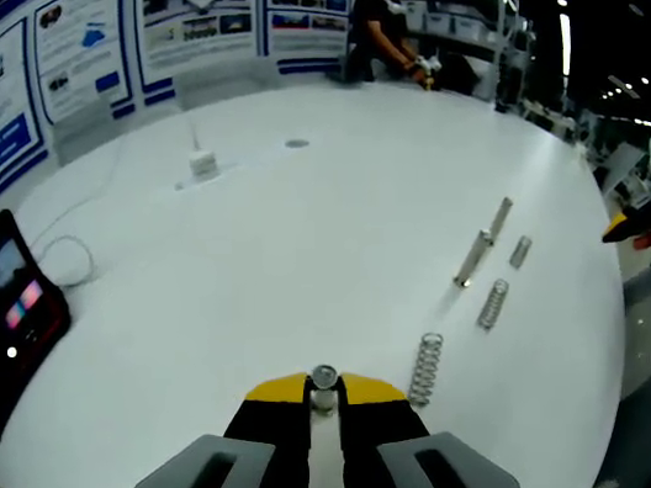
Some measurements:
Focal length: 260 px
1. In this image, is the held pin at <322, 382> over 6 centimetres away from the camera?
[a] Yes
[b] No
[a]
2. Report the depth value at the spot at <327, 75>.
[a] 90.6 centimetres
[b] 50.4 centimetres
[a]
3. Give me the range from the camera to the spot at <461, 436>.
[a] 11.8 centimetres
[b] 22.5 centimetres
[a]
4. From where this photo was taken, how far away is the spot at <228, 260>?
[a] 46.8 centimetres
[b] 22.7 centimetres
[b]
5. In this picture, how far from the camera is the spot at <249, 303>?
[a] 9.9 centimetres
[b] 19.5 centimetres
[b]
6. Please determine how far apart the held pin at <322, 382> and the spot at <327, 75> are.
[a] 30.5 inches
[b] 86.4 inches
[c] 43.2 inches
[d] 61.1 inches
[c]
